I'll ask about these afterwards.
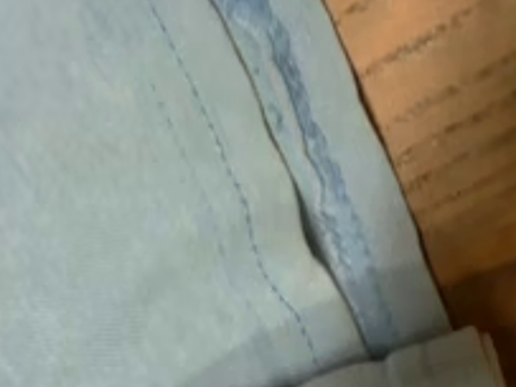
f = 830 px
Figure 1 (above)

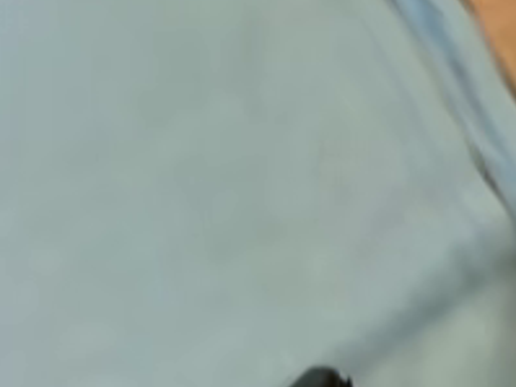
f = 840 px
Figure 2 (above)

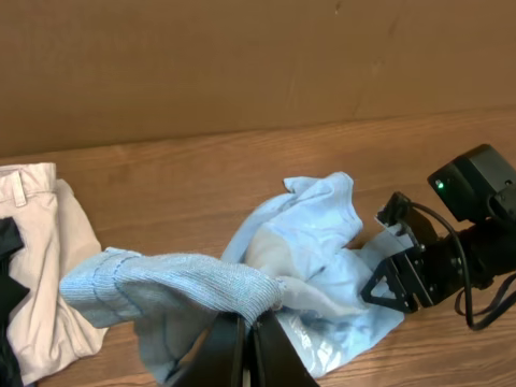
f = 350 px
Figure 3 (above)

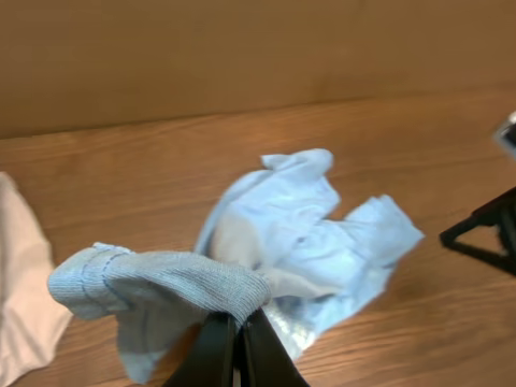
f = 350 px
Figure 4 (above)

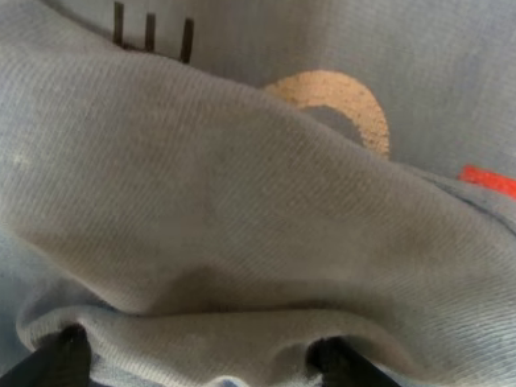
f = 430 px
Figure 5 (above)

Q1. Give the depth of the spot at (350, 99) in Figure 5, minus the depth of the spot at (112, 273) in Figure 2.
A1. -16.9 cm

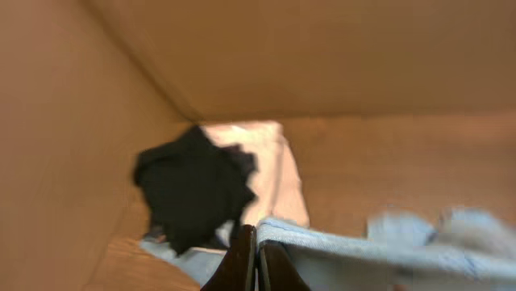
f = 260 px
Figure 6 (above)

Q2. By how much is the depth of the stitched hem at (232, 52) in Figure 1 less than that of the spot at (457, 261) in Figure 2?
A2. 7.9 cm

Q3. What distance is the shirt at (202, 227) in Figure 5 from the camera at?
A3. about 8.4 cm

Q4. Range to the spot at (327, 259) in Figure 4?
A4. about 49.8 cm

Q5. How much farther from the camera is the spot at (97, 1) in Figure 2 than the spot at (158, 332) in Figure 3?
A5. 12.4 cm

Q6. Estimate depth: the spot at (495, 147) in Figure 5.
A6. about 9.1 cm

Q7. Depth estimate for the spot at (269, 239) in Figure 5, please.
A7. about 8.4 cm

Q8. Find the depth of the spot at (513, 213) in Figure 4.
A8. about 28.8 cm

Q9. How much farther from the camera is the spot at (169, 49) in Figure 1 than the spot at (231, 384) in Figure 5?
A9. 5.4 cm

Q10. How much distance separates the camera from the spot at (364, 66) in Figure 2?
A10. about 21.5 cm

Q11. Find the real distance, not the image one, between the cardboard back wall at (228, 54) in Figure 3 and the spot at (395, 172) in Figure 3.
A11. about 36.3 cm

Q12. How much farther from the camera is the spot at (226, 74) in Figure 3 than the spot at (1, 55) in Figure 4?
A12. 12.6 cm

